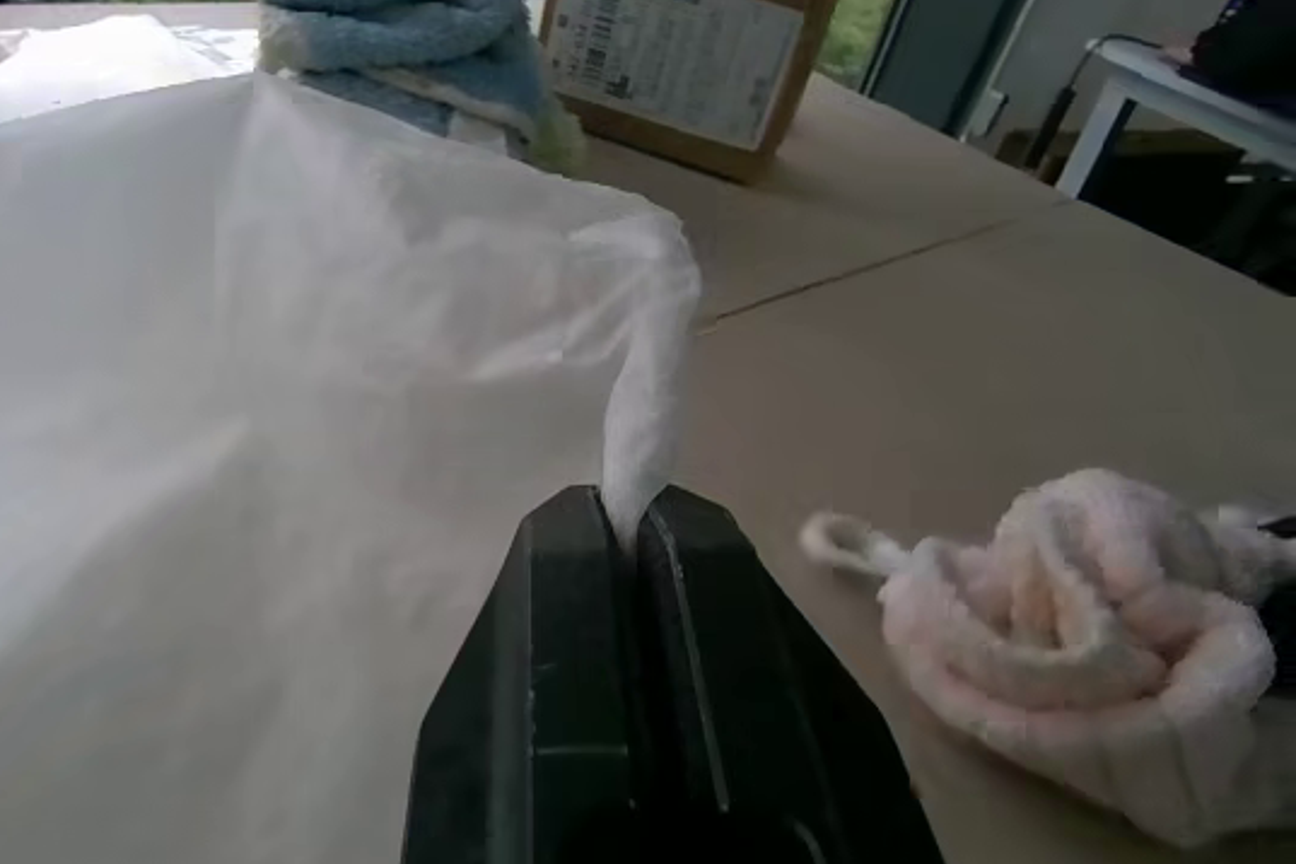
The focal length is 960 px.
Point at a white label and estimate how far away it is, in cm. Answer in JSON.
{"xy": [676, 51], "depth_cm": 45.6}
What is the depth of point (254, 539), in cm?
12.1
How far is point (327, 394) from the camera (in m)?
0.129
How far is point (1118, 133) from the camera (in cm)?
124.9
